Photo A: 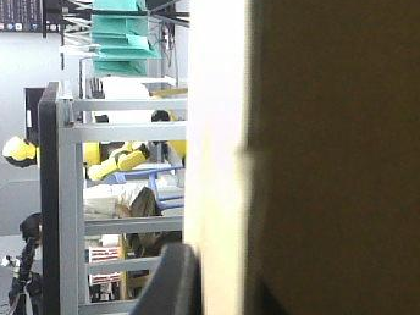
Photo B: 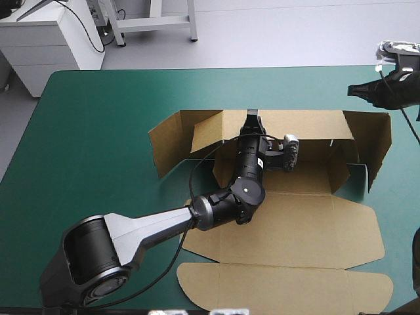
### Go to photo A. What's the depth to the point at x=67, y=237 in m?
approximately 1.90 metres

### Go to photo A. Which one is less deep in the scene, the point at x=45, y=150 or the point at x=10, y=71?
the point at x=45, y=150

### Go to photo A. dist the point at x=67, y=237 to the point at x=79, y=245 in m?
approximately 0.07 metres

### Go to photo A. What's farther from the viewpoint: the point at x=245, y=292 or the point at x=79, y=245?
the point at x=79, y=245

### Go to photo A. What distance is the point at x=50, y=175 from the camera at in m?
approximately 1.83 metres

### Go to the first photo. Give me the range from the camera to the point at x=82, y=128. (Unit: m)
approximately 1.87 metres

